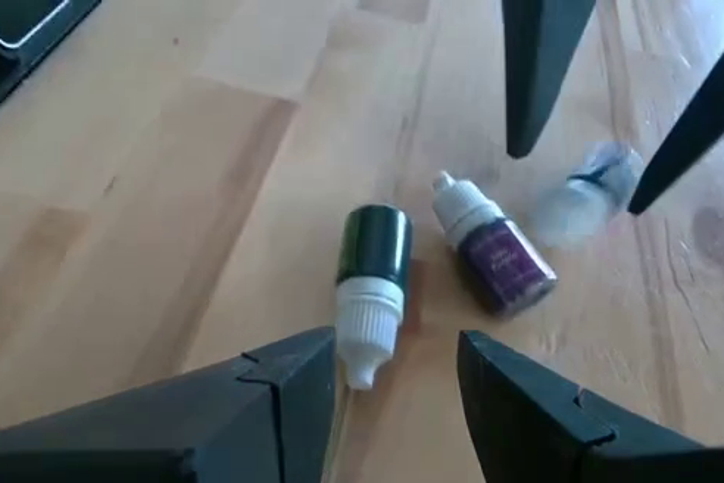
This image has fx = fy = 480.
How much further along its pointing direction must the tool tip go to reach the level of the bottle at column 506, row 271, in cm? 2.6 centimeters
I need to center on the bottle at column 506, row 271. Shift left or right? right
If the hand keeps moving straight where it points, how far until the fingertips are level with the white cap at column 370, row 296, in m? 0.015 meters
